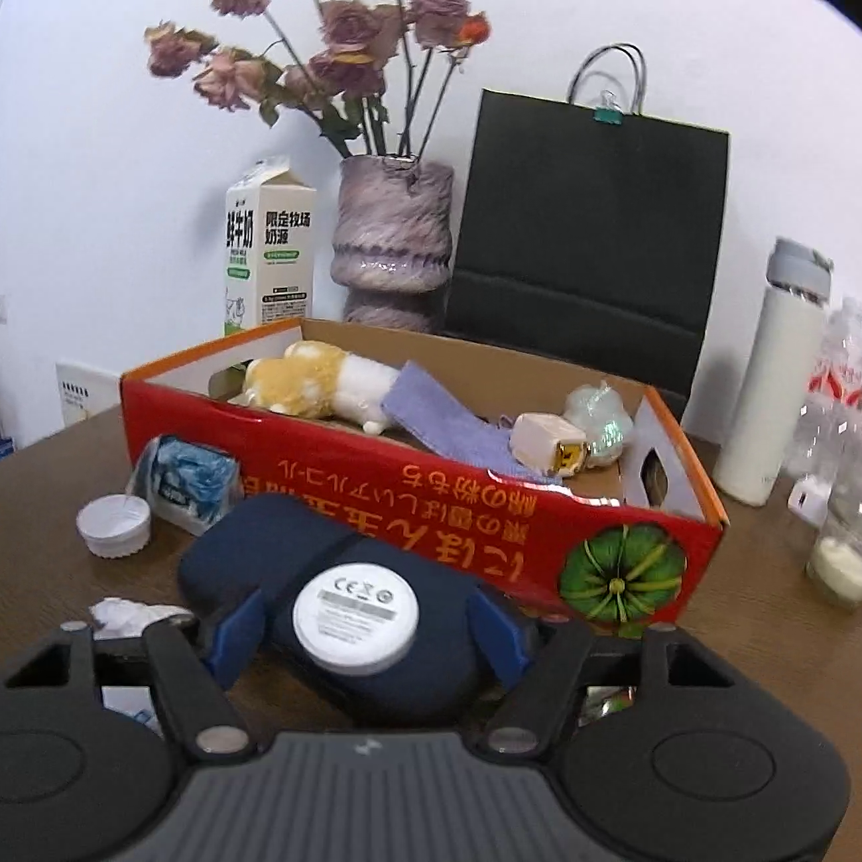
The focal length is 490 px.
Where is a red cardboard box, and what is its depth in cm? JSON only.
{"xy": [619, 546], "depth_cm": 18.9}
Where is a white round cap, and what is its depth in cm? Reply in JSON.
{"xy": [358, 612], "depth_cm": 15.6}
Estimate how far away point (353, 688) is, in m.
0.149
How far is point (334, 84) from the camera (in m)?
0.342
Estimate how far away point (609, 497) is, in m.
0.326
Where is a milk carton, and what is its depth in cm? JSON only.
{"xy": [269, 205], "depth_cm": 41.8}
